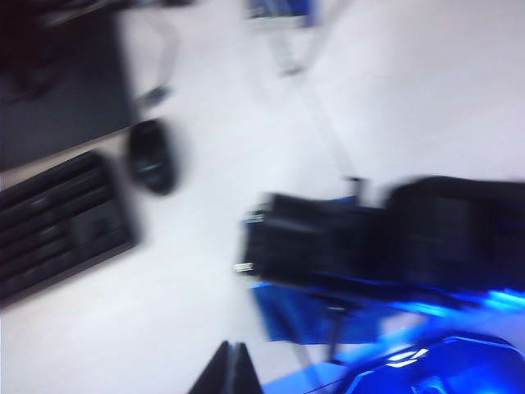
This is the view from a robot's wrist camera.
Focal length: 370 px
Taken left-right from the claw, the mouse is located 14.1 centimeters left.
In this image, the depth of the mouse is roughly 47.3 centimeters.
